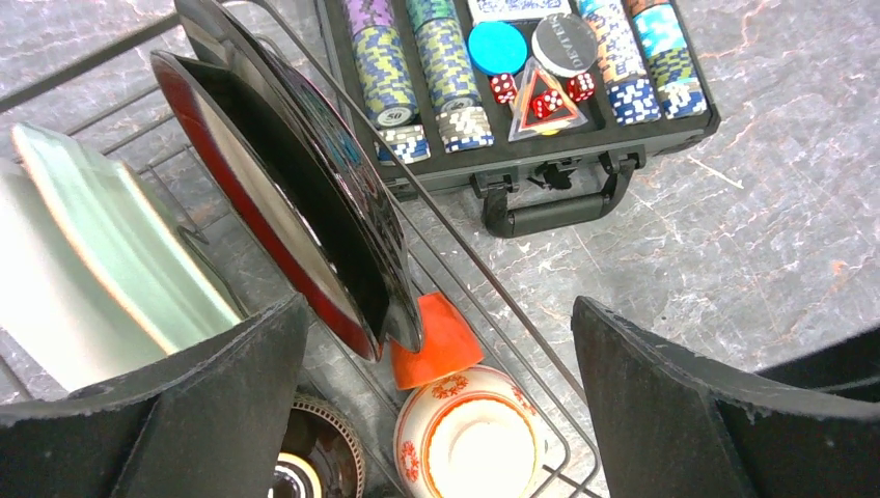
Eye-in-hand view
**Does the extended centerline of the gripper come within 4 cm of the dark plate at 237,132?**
No.

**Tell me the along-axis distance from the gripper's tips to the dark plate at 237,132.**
Around 6.5 cm.

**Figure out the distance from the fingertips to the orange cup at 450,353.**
Around 15.8 cm.

